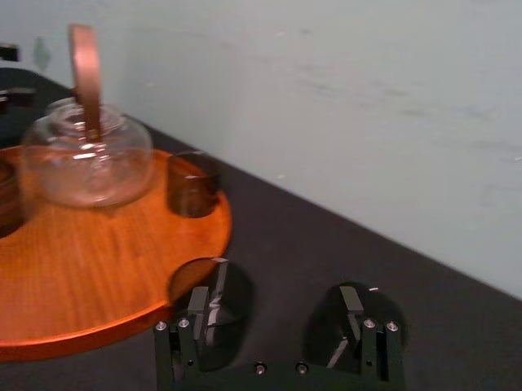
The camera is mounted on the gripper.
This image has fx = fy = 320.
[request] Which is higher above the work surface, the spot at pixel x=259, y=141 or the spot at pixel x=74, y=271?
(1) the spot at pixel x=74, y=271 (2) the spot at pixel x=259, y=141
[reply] 2
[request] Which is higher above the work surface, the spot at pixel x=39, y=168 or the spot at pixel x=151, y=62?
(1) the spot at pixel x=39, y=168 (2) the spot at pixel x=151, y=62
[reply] 2
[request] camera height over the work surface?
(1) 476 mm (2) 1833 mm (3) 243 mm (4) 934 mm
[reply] 3
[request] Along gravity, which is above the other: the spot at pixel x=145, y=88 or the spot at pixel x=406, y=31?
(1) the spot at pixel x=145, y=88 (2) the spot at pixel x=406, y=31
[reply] 2
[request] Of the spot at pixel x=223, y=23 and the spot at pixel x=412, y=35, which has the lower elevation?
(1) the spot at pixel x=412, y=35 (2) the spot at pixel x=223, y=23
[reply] 2
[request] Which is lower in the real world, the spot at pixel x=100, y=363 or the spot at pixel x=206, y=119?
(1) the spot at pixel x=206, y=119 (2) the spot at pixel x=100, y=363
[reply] 2
